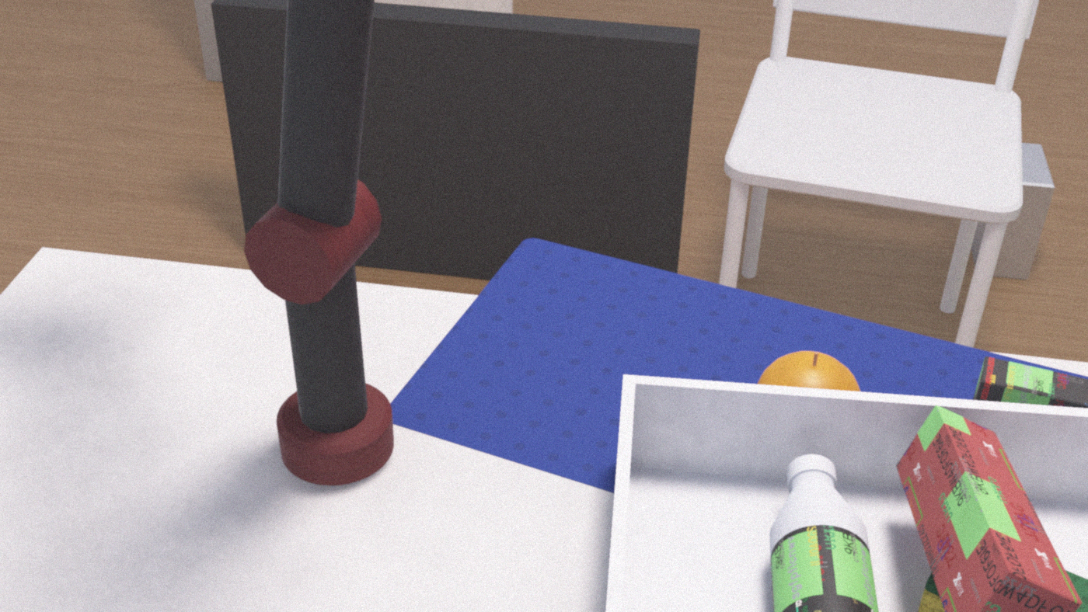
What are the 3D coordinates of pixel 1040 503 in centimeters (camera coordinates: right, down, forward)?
(31.9, 12.7, 81.3)

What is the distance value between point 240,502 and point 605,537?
0.234 meters

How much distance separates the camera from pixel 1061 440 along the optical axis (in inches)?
30.92

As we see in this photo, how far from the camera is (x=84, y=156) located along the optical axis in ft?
9.257

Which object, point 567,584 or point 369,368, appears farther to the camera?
point 369,368

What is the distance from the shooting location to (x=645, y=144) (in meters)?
2.223

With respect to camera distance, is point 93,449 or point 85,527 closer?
point 85,527

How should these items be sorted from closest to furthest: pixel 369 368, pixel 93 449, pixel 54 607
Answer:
1. pixel 54 607
2. pixel 93 449
3. pixel 369 368

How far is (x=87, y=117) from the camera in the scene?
296.8 cm

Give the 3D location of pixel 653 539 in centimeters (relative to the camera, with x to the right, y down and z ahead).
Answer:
(6.8, 14.5, 78.3)

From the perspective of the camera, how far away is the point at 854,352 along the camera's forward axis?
94.1 cm

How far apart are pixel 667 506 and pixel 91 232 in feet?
6.726

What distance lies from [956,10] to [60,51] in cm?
225.9

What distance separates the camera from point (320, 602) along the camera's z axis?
743 millimetres

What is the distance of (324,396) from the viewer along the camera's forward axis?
79.2cm

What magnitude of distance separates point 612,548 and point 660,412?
0.144 meters

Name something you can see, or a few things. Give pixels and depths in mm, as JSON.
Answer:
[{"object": "bottle", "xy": [819, 546], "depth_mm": 704}]

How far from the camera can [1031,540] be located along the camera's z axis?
0.643m
